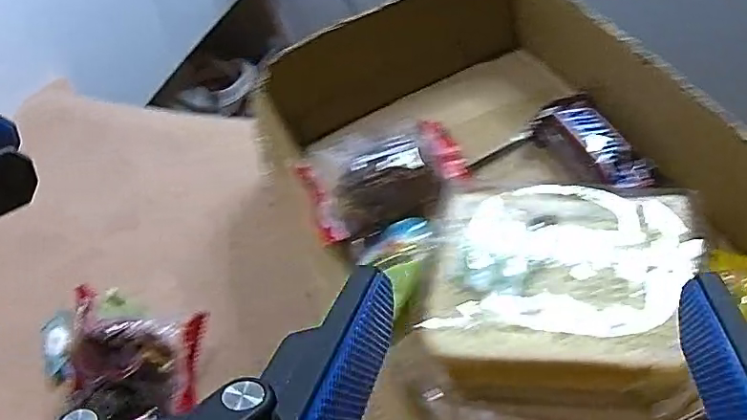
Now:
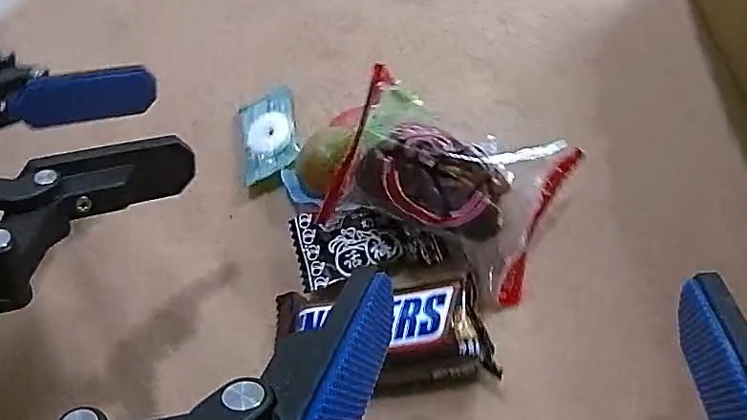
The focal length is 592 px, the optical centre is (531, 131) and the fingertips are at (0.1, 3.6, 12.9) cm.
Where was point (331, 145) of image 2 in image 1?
[76, 345]
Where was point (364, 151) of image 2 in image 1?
[80, 344]
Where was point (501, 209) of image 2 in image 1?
[167, 359]
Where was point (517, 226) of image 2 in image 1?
[177, 369]
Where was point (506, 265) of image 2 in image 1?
[177, 397]
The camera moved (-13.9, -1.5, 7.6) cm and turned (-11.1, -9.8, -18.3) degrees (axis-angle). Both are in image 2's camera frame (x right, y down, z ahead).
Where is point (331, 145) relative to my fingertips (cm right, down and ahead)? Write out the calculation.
In image 1: (76, 345)
Lens distortion: too large to triangulate
Depth by eye ≈ 19.6 cm
Right of the camera ≈ -6.9 cm
Down from the camera ≈ 0.5 cm
From the fingertips = (right, down, depth) - fingertips = (-6.9, 0.5, 19.6) - (0.1, 3.6, 12.9) = (-7.0, -3.1, 6.7) cm
If I closed now, would that point be between the fingertips? no
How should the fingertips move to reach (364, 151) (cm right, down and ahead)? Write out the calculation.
In image 1: (80, 344)
Lens distortion: too large to triangulate
Depth by eye ≈ 17.3 cm
Right of the camera = (x - centre x) · depth / focal length = (364 - 531) · 17.3 / 592 = -4.9 cm
Down from the camera = (y - centre y) · depth / focal length = (151 - 131) · 17.3 / 592 = 0.6 cm
From the fingertips = (right, down, depth) - fingertips = (-4.9, 0.6, 17.3) - (0.1, 3.6, 12.9) = (-5.0, -3.0, 4.4) cm
If I closed now, would that point be between the fingertips? no
